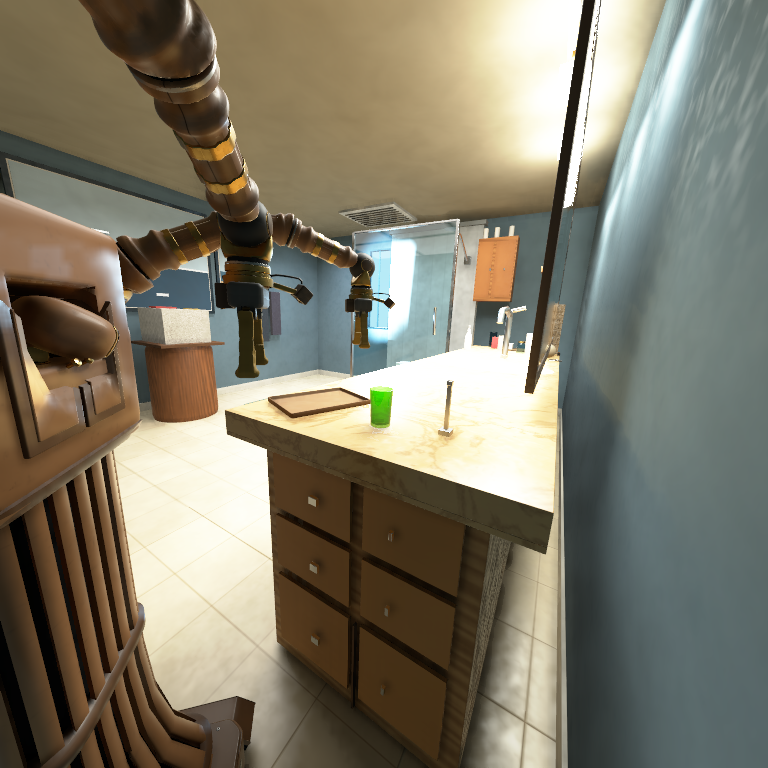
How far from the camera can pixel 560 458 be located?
2.596m

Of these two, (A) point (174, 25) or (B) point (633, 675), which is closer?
(A) point (174, 25)

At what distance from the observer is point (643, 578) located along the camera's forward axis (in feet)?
1.676

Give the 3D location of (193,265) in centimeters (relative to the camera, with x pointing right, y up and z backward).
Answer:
(-244.7, 152.2, -380.8)

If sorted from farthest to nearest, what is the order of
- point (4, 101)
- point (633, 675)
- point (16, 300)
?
point (4, 101) > point (633, 675) > point (16, 300)

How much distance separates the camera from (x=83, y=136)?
8.150 feet

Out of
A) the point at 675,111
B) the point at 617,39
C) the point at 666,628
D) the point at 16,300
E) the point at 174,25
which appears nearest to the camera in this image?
the point at 174,25

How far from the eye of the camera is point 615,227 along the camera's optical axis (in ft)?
5.471

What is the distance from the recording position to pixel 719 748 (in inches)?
10.99

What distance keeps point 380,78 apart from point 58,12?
1584 millimetres

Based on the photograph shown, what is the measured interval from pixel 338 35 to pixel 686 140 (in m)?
1.714

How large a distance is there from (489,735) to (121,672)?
1.040m

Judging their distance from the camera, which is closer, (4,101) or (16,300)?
(16,300)

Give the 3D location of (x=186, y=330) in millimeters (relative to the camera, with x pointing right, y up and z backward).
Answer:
(-2126, 576, -3190)

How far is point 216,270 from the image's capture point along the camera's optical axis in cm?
407.0

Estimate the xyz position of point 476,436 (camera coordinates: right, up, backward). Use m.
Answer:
(0.256, -0.145, -0.821)

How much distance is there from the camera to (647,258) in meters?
0.849

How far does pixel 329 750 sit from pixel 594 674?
774 millimetres

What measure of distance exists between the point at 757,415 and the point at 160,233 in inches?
37.08

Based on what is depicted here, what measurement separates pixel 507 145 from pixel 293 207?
2.753m

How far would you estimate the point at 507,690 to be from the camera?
1017mm

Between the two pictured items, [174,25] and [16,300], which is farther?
[16,300]

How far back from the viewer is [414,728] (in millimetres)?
813
